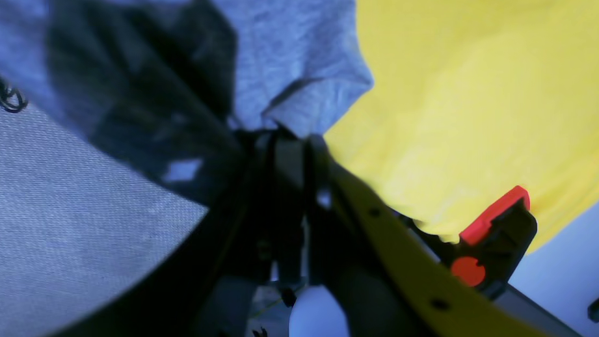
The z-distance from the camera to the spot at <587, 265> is 44.0 centimetres.
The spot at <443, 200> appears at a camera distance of 23.7 centimetres.
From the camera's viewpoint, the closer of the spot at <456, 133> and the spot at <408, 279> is the spot at <408, 279>.
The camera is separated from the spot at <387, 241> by 7.4 centimetres.
